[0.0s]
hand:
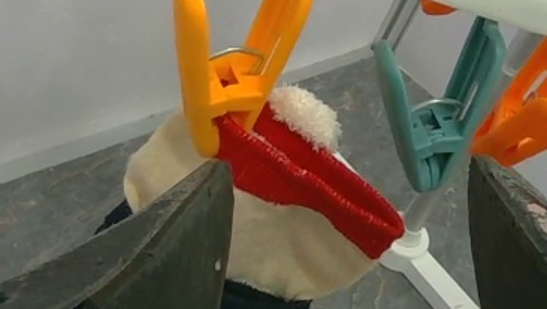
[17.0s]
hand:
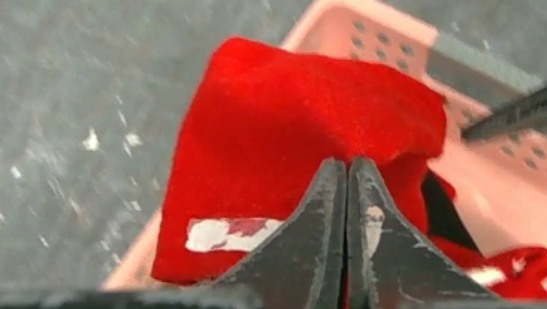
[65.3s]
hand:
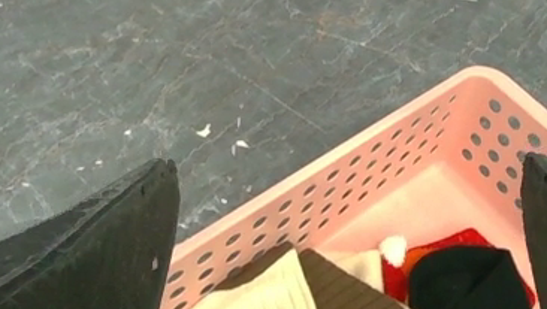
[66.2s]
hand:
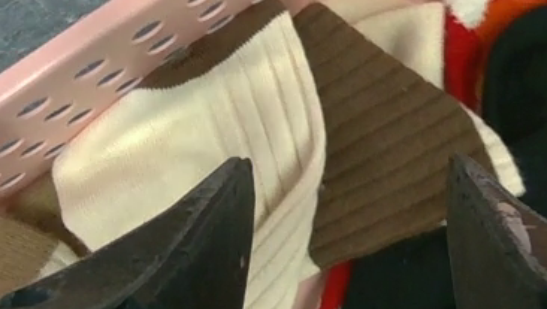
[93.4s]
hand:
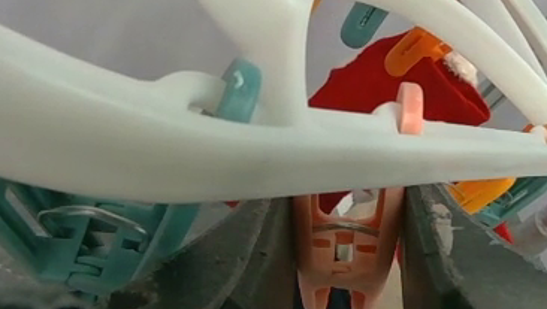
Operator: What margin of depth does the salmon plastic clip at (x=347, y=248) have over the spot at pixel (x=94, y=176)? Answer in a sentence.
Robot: Relative to the camera, the salmon plastic clip at (x=347, y=248) is deeper than the spot at pixel (x=94, y=176) by 5.0 centimeters.
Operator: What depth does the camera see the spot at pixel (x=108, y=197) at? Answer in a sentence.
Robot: The distance between the lens and the spot at pixel (x=108, y=197) is 8.3 centimeters.
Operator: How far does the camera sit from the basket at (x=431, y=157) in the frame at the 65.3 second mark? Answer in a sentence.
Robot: From where the picture was taken, the basket at (x=431, y=157) in the frame at the 65.3 second mark is about 39.9 centimeters away.
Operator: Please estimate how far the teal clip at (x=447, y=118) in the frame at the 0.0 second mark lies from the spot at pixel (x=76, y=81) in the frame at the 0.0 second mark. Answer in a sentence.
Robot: distance from the teal clip at (x=447, y=118) in the frame at the 0.0 second mark to the spot at pixel (x=76, y=81) in the frame at the 0.0 second mark is roughly 49.6 centimeters
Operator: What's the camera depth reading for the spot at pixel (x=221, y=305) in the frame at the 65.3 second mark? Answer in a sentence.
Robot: The camera is separated from the spot at pixel (x=221, y=305) in the frame at the 65.3 second mark by 32.1 centimeters.
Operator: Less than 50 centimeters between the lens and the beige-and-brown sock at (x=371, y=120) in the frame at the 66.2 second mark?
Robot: Yes.
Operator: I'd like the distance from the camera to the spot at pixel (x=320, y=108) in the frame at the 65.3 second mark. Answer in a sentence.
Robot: The camera sees the spot at pixel (x=320, y=108) in the frame at the 65.3 second mark at a depth of 43.5 centimeters.
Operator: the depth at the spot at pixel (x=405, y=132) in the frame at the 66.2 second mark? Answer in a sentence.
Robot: The depth of the spot at pixel (x=405, y=132) in the frame at the 66.2 second mark is 18.5 centimeters.
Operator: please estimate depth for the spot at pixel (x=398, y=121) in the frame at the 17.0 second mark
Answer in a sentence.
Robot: Along the camera's viewing axis, the spot at pixel (x=398, y=121) in the frame at the 17.0 second mark is 17.3 centimeters out.
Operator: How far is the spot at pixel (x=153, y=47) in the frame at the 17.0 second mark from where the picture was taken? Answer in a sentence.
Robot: The distance from the camera to the spot at pixel (x=153, y=47) in the frame at the 17.0 second mark comes out to 43.5 centimeters.
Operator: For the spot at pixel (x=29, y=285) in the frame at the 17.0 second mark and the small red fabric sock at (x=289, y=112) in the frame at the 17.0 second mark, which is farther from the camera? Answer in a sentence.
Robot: Depth comparison of the spot at pixel (x=29, y=285) in the frame at the 17.0 second mark and the small red fabric sock at (x=289, y=112) in the frame at the 17.0 second mark: the farther is the spot at pixel (x=29, y=285) in the frame at the 17.0 second mark.
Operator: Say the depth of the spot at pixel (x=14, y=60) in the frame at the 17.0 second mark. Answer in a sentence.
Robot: From where the picture was taken, the spot at pixel (x=14, y=60) in the frame at the 17.0 second mark is about 43.9 centimeters away.
